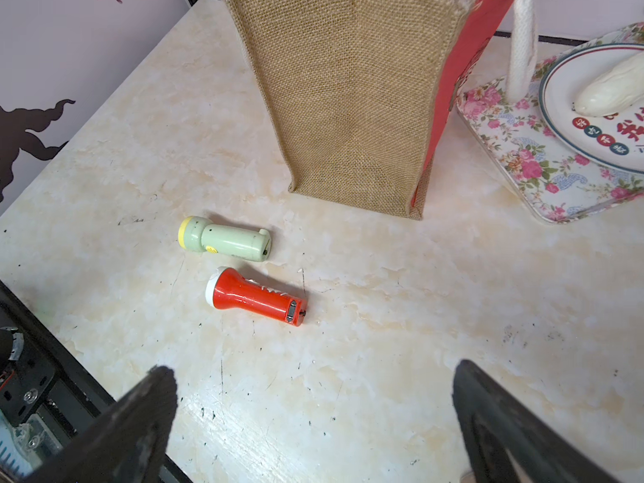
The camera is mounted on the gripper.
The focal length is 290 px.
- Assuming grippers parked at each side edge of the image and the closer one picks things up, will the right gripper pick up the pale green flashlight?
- no
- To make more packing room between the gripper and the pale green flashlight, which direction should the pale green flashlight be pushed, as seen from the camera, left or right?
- left
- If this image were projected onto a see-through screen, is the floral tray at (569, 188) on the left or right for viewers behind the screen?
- left
